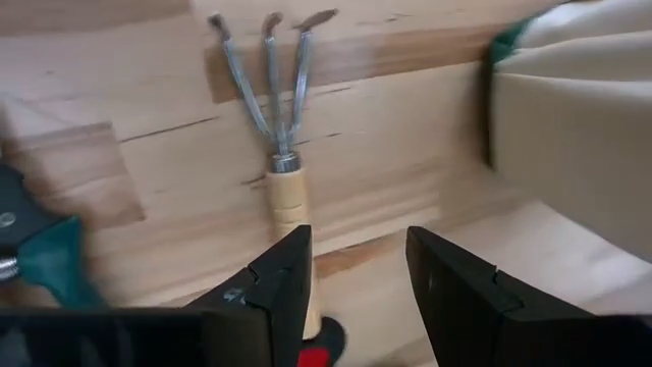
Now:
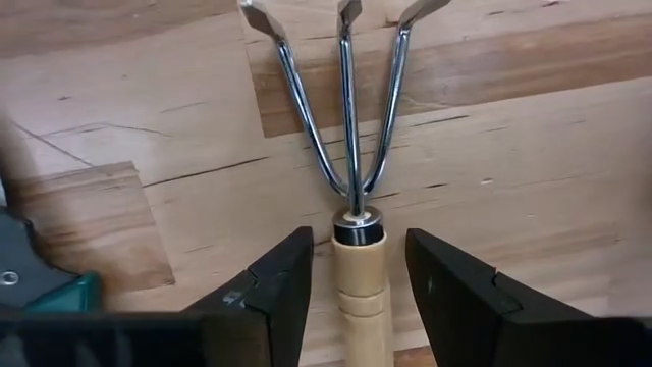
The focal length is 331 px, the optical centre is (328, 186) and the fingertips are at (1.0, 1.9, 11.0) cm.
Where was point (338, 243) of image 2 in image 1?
[269, 173]
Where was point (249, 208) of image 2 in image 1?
[203, 155]
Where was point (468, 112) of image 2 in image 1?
[348, 86]
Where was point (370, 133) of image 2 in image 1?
[287, 99]
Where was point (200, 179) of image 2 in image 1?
[165, 135]
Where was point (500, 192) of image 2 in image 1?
[370, 138]
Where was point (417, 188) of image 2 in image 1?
[319, 136]
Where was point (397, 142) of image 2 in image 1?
[306, 105]
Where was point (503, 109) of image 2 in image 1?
[369, 84]
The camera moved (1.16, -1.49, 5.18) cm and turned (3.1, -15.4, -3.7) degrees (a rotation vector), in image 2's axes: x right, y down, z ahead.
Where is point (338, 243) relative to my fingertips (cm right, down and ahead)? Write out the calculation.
Same point in image 1: (269, 173)
Lens distortion: small
Corrected for the turn = (269, 173) rotated by (-3.1, 15.4, 3.7) degrees = (359, 190)
Disparity in y = 190 − 243 = -53 px
Pixels from centre = 190 − 186 = 4 px
Depth = (focal length × move down − pixels from centre × move ahead) / disparity = (331 × (-1.49) − 4 × 5.18) / (-53) = (-493.19 − 20.72) / (-53) = -513.91 / (-53) = 9.7 cm
Right of the camera = (x − centre x) × depth / focal length = (338 − 328) × 9.7 / 331 = 0.3 cm
Down from the camera = (y − centre y) × depth / focal length = (243 − 186) × 9.7 / 331 = 1.7 cm
From the fingertips = (right, down, depth) − fingertips = (0.3, 1.7, 9.7) − (1.0, 1.9, 11.0) = (-0.7, -0.2, -1.3) cm
Would closing now pinch that exact spot? yes
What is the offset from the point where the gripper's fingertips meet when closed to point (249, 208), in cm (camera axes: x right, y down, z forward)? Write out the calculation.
Same point in image 1: (203, 155)
Lens distortion: small
Corrected for the turn = (203, 155) rotated by (-3.1, 15.4, 3.7) degrees = (299, 170)
Disparity in x = 299 − 249 = 50 px
Pixels from centre = 299 − 328 = -29 px
Depth = (focal length × move right − pixels from centre × move ahead) / disparity = (331 × 1.16 − (-29) × 5.18) / 50 = (383.96 − (-150.22)) / 50 = 534.18 / 50 = 10.7 cm
Right of the camera = (x − centre x) × depth / focal length = (249 − 328) × 10.7 / 331 = -2.6 cm
Down from the camera = (y − centre y) × depth / focal length = (208 − 186) × 10.7 / 331 = 0.7 cm
From the fingertips = (right, down, depth) − fingertips = (-2.6, 0.7, 10.7) − (1.0, 1.9, 11.0) = (-3.6, -1.2, -0.3) cm
Would closing now pinch that exact spot? maybe
